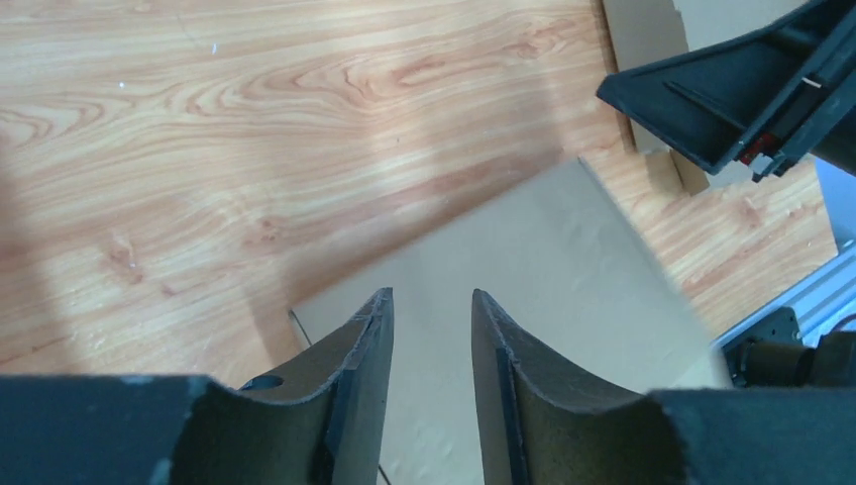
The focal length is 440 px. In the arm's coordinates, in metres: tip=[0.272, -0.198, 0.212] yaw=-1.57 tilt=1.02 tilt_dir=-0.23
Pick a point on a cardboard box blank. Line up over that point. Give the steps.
Cardboard box blank: pixel (548, 248)
Spot straight below the gripper: (340, 290)
Offset right in the picture ~ 0.189 m
Offset up in the picture ~ 0.040 m
Picture right, in the arm's axes = (cos(yaw), sin(yaw)) = (cos(-1.57), sin(-1.57)) = (0.001, -1.000)
Picture up, in the arm's axes = (-sin(yaw), cos(yaw)) = (1.000, 0.001)
Move = offset right * picture right + offset up * picture up = 0.189 * (0.001, -1.000) + 0.040 * (1.000, 0.001) = (0.040, -0.189) m
Goal = tip + move = (0.272, -0.198) + (0.040, -0.189) = (0.312, -0.387) m
Length of the move = sqrt(0.040**2 + (-0.189)**2) = 0.193 m
Lined up before moving (within 0.02 m)? 0.193 >= 0.02, so no
